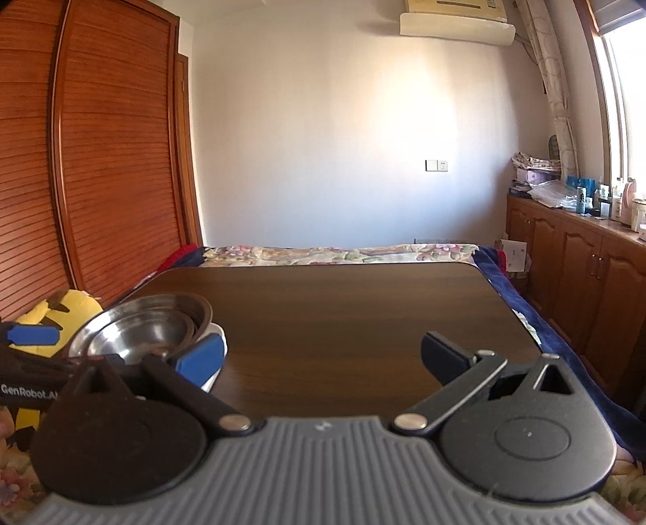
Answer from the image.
The point at (219,125) and the point at (229,154): distance?
(A) 0.14 m (B) 0.28 m
=> (B) 0.28 m
Do you think the point at (565,259) or the point at (229,154) is closer to the camera?
(A) the point at (229,154) (B) the point at (565,259)
=> (B) the point at (565,259)
depth check: the point at (110,74) beyond the point at (275,142)?
(A) No (B) Yes
=> (A) No
how far between the point at (378,331) and the point at (110,74)
(A) 1.30 m (B) 2.39 m
=> (A) 1.30 m
By what amount is the point at (219,125) deeper than the point at (378,331)?
(A) 3.16 m (B) 1.78 m
=> (B) 1.78 m
How far are the point at (275,142) and the point at (428,277) from each other?
(A) 1.96 m (B) 3.34 m
=> (A) 1.96 m
